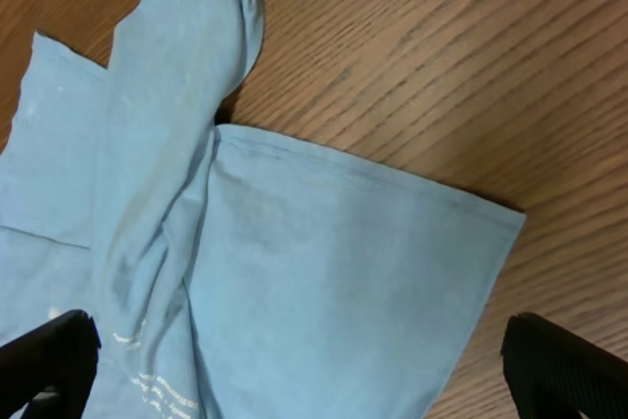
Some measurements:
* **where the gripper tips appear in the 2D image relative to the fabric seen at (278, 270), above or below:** below
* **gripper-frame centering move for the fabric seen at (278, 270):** left 1.5 cm, down 10.9 cm
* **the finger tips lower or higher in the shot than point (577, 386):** higher
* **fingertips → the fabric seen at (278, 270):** 20.2 cm
